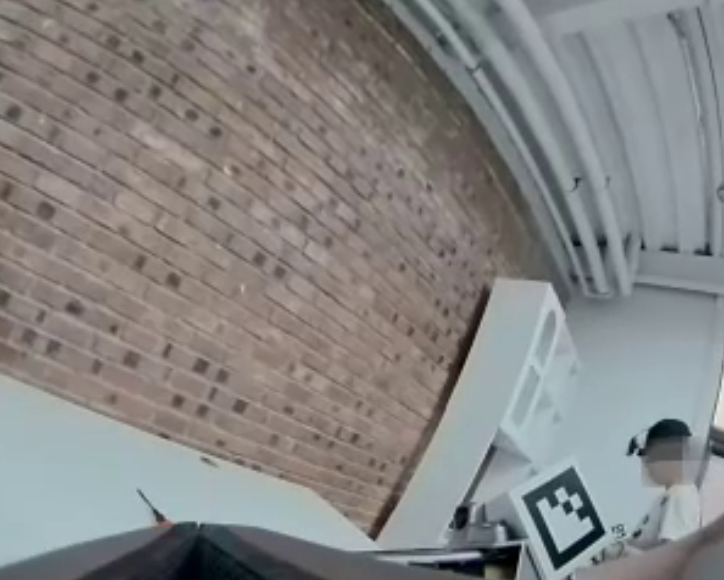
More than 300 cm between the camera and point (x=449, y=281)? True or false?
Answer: False
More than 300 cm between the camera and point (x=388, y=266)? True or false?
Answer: False
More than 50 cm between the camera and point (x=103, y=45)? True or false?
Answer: True
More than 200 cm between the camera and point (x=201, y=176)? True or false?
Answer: False
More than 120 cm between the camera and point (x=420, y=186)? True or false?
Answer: True
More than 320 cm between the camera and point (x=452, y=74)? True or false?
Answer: False
